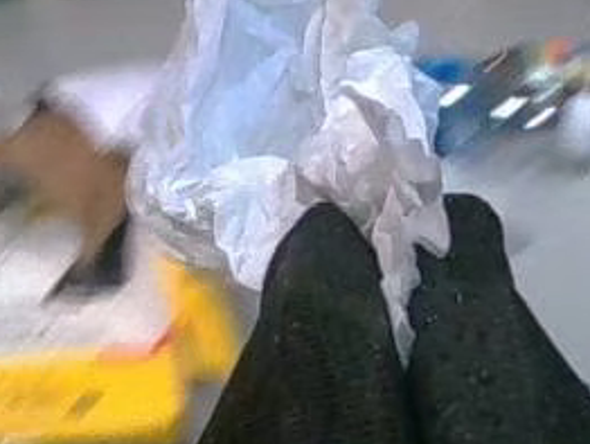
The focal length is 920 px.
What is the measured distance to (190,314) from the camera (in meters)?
0.274

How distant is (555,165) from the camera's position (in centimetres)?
38.8

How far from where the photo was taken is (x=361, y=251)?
82 mm

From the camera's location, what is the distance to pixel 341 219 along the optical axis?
0.298 feet

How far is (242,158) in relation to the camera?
0.125 metres

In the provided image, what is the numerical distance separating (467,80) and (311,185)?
320mm

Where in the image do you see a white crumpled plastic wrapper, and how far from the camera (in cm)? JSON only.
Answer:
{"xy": [289, 46], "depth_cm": 13.3}

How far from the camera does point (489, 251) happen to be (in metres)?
0.082

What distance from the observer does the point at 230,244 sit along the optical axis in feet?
0.380

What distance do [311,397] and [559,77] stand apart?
390 mm

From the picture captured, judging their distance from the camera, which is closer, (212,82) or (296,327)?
(296,327)

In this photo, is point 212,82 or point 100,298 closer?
point 212,82

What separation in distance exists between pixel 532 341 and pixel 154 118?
74mm

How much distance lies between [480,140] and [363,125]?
0.322 m

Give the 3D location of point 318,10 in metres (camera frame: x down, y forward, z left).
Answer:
(-0.031, 0.134, -0.003)

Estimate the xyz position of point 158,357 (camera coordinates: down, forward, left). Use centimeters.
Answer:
(3.9, 26.4, 3.9)

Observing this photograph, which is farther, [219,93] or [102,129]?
[102,129]

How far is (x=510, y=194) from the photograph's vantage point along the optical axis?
1.224ft
